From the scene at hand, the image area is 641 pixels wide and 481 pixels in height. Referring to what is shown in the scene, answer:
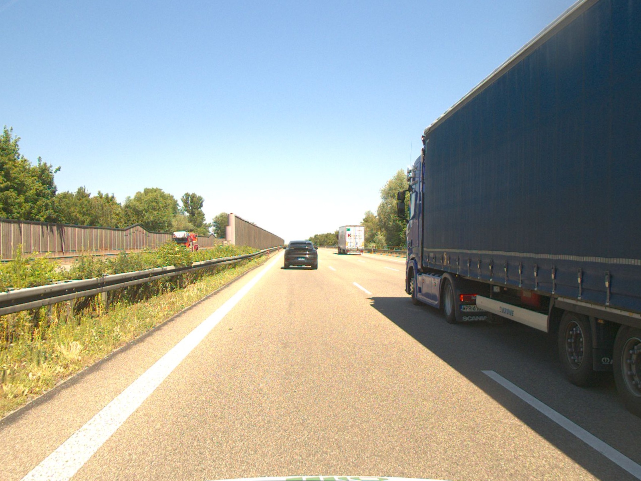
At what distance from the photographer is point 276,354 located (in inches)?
354

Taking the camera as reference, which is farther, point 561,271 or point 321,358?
point 321,358

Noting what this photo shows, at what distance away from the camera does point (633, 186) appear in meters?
6.07

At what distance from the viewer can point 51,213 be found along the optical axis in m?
60.7

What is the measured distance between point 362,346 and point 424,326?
2909mm

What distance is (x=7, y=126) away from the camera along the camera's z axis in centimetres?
5826

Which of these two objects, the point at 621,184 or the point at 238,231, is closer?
the point at 621,184

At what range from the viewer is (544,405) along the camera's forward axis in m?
6.27

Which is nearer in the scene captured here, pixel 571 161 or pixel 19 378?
pixel 19 378

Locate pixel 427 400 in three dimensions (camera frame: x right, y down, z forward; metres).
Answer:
(1.05, 1.50, 6.39)

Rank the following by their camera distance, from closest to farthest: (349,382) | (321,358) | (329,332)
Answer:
(349,382) → (321,358) → (329,332)

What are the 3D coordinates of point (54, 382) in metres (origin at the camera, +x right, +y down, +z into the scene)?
(-2.82, 1.44, 6.81)

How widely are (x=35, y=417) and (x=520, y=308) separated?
6468 mm

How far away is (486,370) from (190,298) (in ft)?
33.2

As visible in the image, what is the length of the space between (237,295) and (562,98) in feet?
41.3

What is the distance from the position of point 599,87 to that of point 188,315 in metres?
9.19

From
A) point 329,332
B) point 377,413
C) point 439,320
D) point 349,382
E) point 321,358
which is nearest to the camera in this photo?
point 377,413

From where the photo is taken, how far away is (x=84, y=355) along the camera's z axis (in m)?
8.38

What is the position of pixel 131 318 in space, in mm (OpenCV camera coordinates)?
(-3623, 1434, 12319)

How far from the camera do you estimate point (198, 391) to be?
21.9 feet

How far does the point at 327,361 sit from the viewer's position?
843 cm

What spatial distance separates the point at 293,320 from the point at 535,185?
5941 mm

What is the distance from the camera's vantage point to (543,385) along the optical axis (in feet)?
23.7
